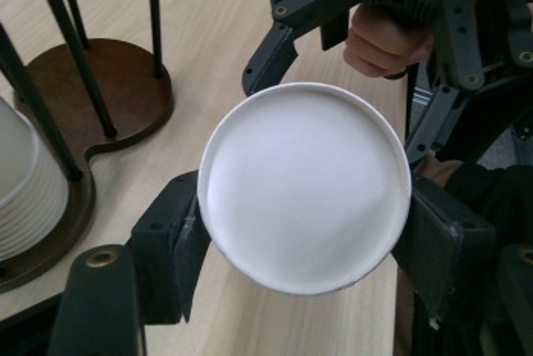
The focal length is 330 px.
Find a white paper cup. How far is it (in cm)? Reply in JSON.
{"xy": [304, 188], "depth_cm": 8.2}
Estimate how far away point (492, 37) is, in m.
0.149
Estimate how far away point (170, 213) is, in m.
0.077
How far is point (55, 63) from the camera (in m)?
0.248
